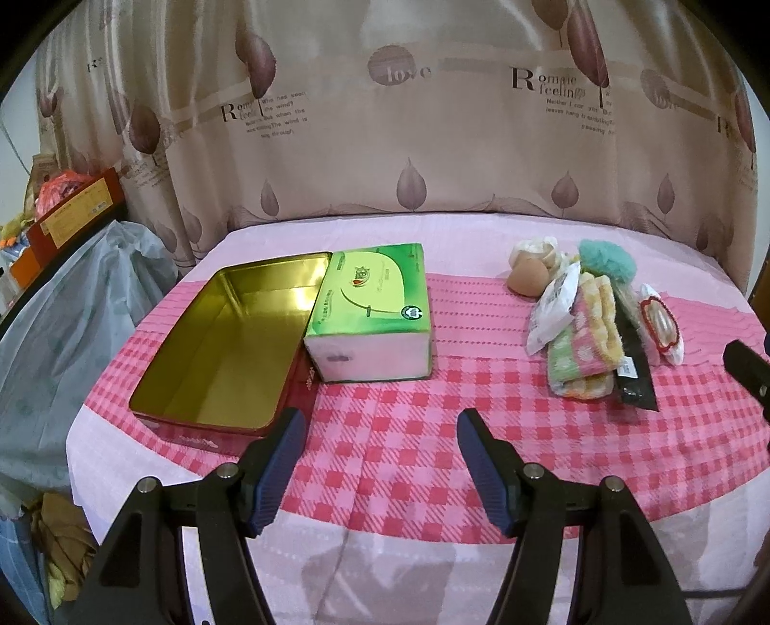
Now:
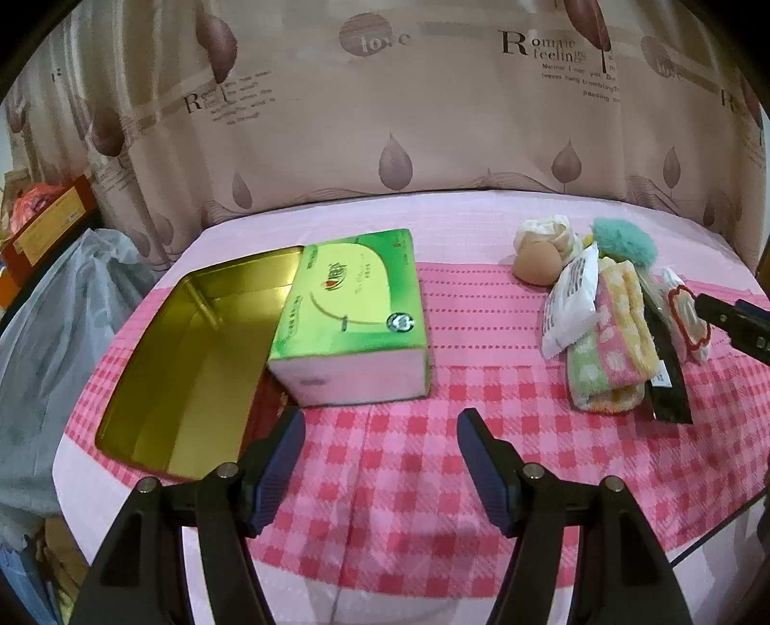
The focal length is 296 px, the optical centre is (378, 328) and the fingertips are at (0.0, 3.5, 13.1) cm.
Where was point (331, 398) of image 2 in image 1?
[351, 374]
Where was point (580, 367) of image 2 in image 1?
[556, 359]
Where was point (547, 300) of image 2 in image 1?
[534, 308]
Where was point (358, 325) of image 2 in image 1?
[379, 313]
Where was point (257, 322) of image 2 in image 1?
[284, 316]
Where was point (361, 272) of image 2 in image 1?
[381, 275]
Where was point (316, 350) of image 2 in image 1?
[345, 330]
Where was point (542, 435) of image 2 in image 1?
[522, 412]
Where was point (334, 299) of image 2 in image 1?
[360, 294]
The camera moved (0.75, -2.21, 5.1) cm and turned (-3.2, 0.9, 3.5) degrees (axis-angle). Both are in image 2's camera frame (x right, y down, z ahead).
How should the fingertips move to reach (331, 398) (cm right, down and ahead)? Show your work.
Match in image 1: (351, 374)
Lens distortion: small
With the camera's turn undone = (351, 374) rotated by (3.2, -0.9, -3.5) degrees = (349, 359)
Shift in y = 359 - 398 = -39 px
Pixels from centre = 359 - 328 = 31 px
Depth = (focal length * move down - pixels from centre * move ahead) / shift = (296 * (-2.21) - 31 * 5.1) / (-39) = (-654.16 - 158.1) / (-39) = -812.26 / (-39) = 20.8 cm
Right of the camera = (x - centre x) * depth / focal length = (331 - 378) * 20.8 / 296 = -3.3 cm
Down from the camera = (y - centre y) * depth / focal length = (398 - 328) * 20.8 / 296 = 4.9 cm
From the fingertips = (right, down, depth) - fingertips = (-3.3, 4.9, 20.8) - (0.0, 3.5, 13.1) = (-3.3, 1.4, 7.7) cm
Between the fingers? no
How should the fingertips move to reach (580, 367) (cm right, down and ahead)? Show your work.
Match in image 1: (556, 359)
Lens distortion: too large to triangulate
Estimated depth ≈ 17.0 cm
Right of the camera ≈ 14.0 cm
Down from the camera ≈ 2.7 cm
From the fingertips = (right, down, depth) - fingertips = (14.0, 2.7, 17.0) - (0.0, 3.5, 13.1) = (14.0, -0.8, 3.9) cm
Between the fingers? no
